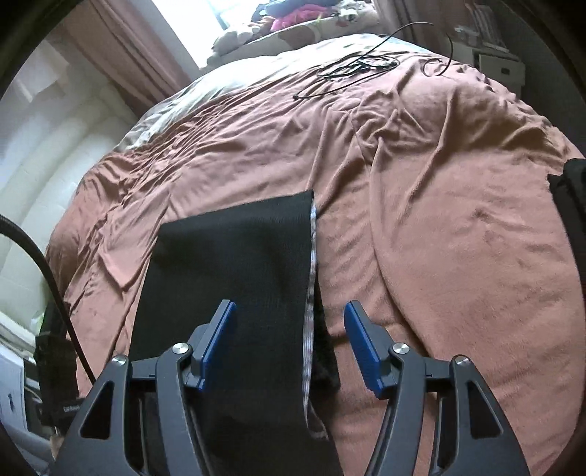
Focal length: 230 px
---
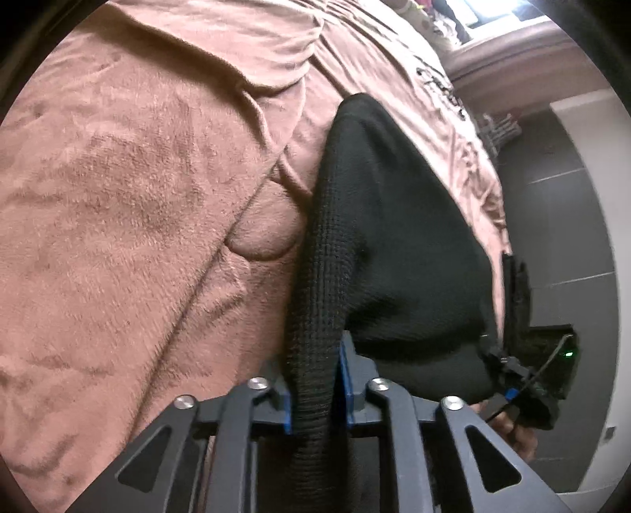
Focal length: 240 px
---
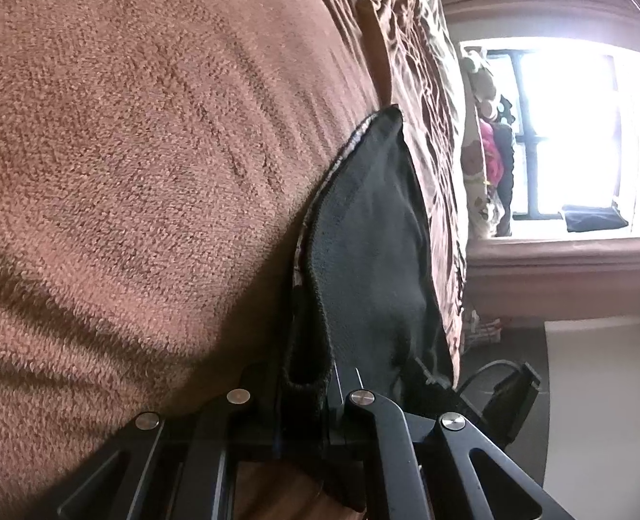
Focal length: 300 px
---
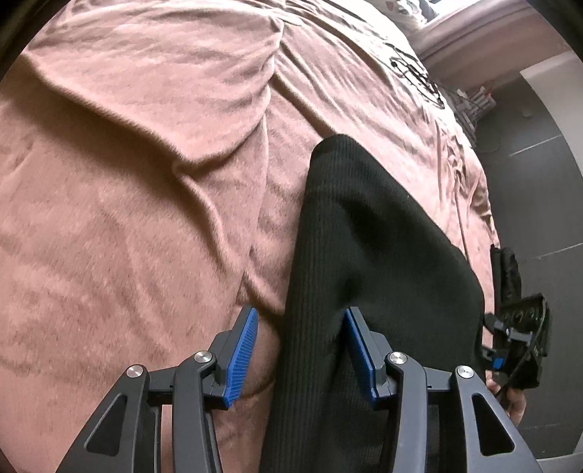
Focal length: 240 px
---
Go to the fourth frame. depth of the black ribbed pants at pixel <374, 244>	5.9in
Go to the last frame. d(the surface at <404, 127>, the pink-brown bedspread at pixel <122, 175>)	14.0in
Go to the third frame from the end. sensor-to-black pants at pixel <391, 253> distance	6.6in
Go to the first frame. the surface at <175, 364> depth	2.7in
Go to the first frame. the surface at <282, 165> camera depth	14.1in
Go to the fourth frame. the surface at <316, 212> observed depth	5.3in
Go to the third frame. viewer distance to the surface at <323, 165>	6.8in
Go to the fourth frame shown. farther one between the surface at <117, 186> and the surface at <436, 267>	The surface at <436, 267>
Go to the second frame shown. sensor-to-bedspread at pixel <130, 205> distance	3.4in
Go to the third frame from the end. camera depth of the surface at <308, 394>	3.1in
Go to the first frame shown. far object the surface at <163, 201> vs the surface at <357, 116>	The surface at <163, 201>
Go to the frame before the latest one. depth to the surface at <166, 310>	3.0in
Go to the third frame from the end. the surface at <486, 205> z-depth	19.9in
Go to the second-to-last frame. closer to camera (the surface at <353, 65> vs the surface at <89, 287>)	The surface at <89, 287>
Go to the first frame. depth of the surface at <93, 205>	26.9in
